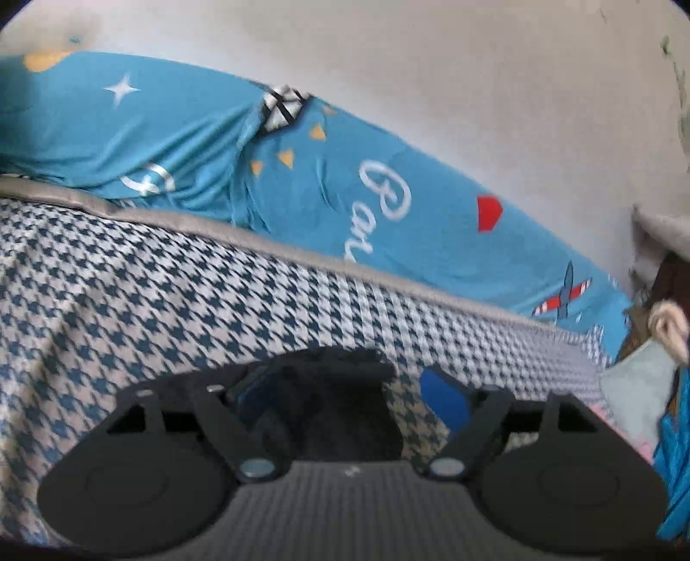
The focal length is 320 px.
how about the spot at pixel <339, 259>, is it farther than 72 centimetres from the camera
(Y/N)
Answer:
N
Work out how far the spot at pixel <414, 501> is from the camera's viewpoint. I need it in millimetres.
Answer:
50 millimetres
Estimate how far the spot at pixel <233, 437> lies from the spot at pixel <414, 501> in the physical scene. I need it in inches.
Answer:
1.7 inches
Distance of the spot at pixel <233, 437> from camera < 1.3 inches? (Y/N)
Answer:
N
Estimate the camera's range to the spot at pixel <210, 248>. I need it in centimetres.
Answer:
32.5 centimetres
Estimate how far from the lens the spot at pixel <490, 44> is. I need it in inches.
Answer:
13.2 inches
